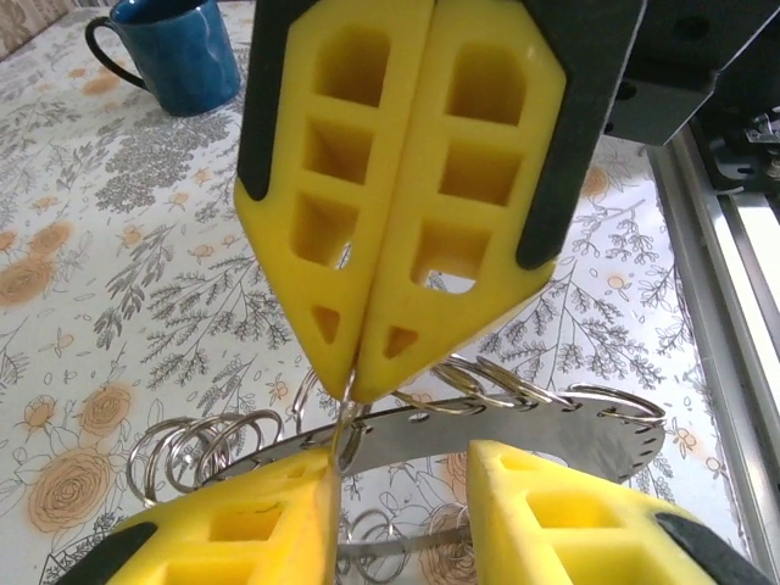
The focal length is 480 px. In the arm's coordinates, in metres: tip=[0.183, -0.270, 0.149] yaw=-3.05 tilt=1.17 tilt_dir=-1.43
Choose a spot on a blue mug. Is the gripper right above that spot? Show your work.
Blue mug: pixel (177, 43)
Where the gripper would land: (403, 466)
Gap right in the image ≈ -0.187 m
Gap up in the image ≈ 0.376 m
Image right, in the arm's axes = (cos(yaw), sin(yaw)) = (cos(-3.05), sin(-3.05)) = (-0.996, -0.091)
Image up, in the arm's axes = (-sin(yaw), cos(yaw)) = (0.091, -0.996)
Move = gap right * image right + gap up * image up = -0.187 * (-0.996, -0.091) + 0.376 * (0.091, -0.996) = (0.220, -0.357) m
Target = tip + move = (0.183, -0.270) + (0.220, -0.357) = (0.403, -0.627) m
Distance to move = sqrt(0.220^2 + (-0.357)^2) = 0.419 m
Lined up (within 0.02 m)? 0.419 >= 0.02, so no
